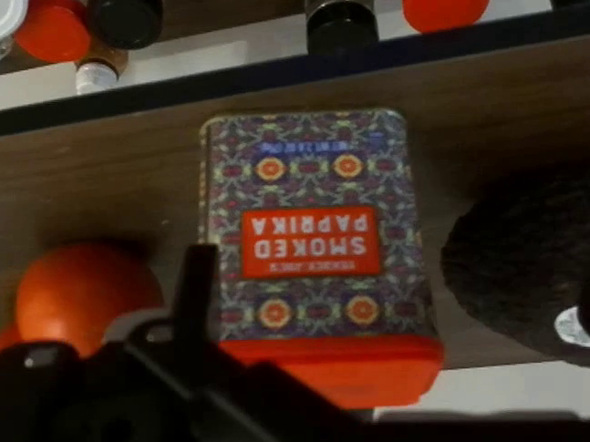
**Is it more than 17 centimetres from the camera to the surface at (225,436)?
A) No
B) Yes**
A) No

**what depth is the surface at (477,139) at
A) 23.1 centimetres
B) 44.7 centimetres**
A) 23.1 centimetres

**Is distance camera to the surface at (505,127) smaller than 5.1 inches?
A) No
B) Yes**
A) No

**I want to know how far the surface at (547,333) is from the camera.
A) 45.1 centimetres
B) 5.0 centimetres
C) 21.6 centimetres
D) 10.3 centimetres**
C) 21.6 centimetres

